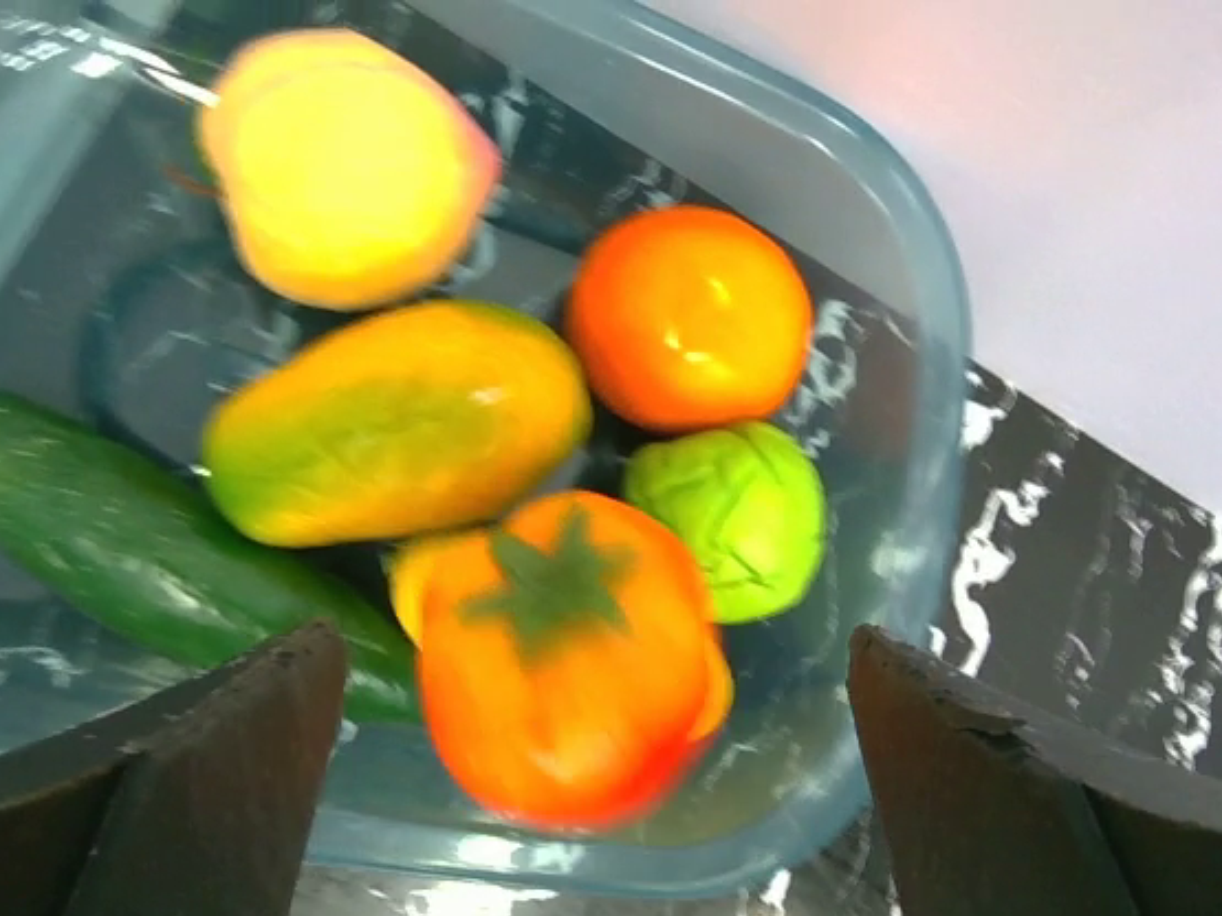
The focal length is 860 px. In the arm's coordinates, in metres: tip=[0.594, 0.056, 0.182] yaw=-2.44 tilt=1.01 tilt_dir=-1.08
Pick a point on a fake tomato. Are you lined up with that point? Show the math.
Fake tomato: at (575, 683)
Spot straight below the gripper: (549, 645)
Gap right in the picture ≈ 0.006 m
Gap up in the picture ≈ -0.007 m
Picture right, in the arm's axes = (cos(yaw), sin(yaw)) = (cos(-2.44), sin(-2.44)) = (-0.764, -0.645)
Picture up, in the arm's axes = (-sin(yaw), cos(yaw)) = (0.645, -0.764)
Move = gap right × picture right + gap up × picture up = 0.006 × (-0.764, -0.645) + (-0.007) × (0.645, -0.764) = (-0.009, 0.001) m
New position = tip + move = (0.594, 0.056) + (-0.009, 0.001) = (0.585, 0.057) m
Distance to move = √((-0.009)² + 0.001²) = 0.009 m
Lined up (within 0.02 m)? 0.009 < 0.02, so yes
